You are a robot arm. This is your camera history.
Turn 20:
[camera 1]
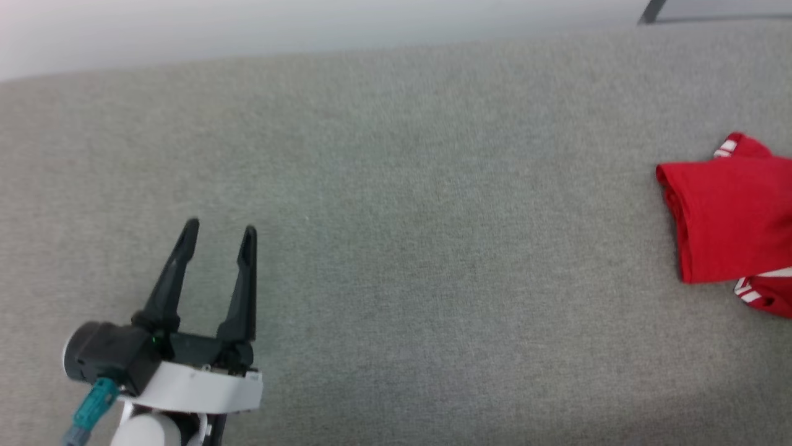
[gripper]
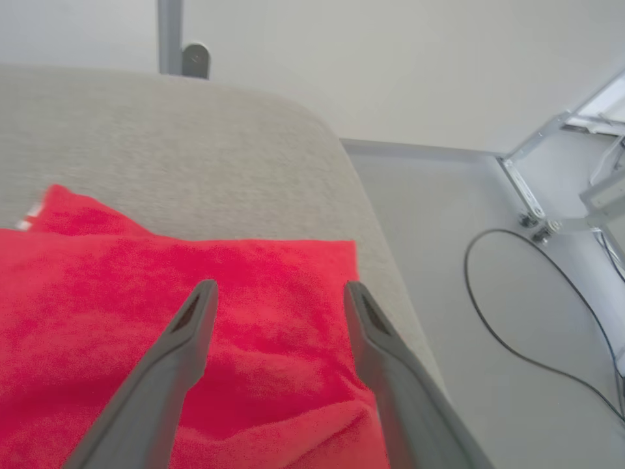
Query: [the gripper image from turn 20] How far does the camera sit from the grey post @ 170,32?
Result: 39.5 centimetres
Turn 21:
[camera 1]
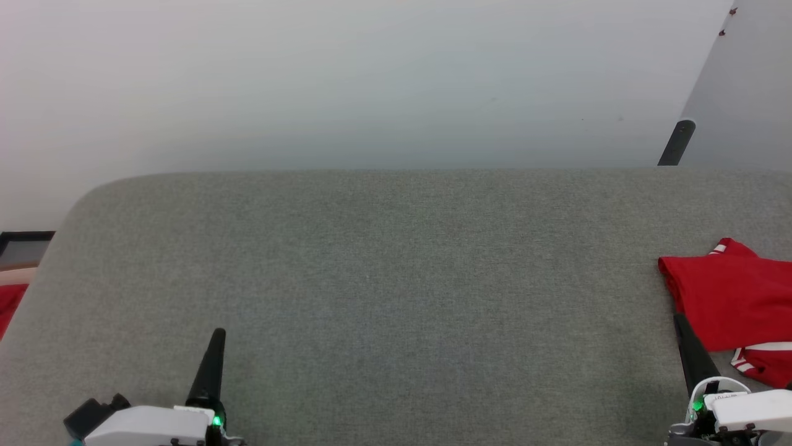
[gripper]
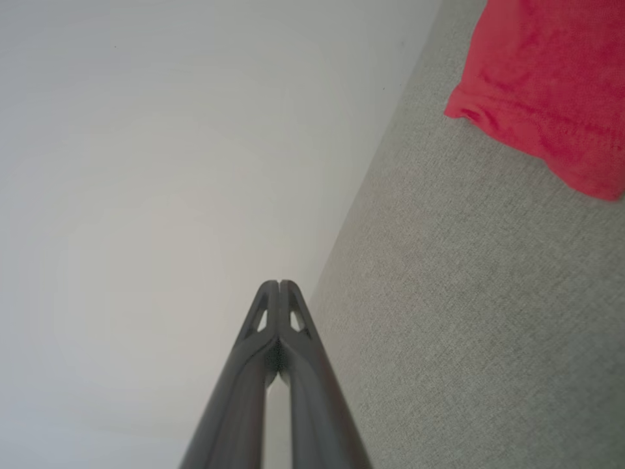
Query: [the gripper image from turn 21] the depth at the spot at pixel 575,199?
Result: 14.3 centimetres
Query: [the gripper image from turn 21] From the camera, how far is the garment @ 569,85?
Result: 16.4 centimetres
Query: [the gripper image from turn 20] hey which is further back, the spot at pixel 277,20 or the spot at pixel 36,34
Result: The spot at pixel 277,20
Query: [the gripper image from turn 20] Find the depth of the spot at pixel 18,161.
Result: 18.4 centimetres
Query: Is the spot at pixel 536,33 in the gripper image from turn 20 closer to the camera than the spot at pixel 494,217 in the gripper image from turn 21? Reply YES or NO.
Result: NO
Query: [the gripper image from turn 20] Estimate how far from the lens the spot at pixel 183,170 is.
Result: 23.0 centimetres
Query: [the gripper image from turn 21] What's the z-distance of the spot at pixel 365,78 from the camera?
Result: 55.2 centimetres
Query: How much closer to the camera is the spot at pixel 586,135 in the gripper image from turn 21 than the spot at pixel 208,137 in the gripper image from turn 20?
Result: 11.3 centimetres
